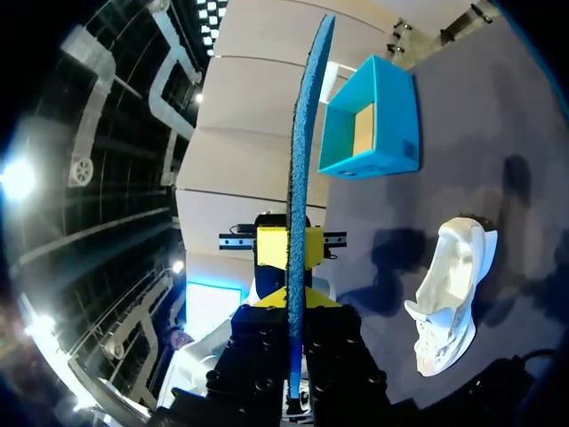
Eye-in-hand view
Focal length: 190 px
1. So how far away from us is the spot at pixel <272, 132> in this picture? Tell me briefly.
The spot at pixel <272, 132> sits 171.7 cm from the camera.
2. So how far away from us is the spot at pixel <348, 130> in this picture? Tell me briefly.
The spot at pixel <348, 130> sits 69.4 cm from the camera.
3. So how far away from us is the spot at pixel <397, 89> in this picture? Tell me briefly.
The spot at pixel <397, 89> sits 33.5 cm from the camera.
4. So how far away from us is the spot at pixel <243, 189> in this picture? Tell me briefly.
The spot at pixel <243, 189> sits 160.5 cm from the camera.
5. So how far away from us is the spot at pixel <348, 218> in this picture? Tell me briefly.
The spot at pixel <348, 218> sits 70.4 cm from the camera.
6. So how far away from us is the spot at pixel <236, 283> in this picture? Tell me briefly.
The spot at pixel <236, 283> sits 198.6 cm from the camera.
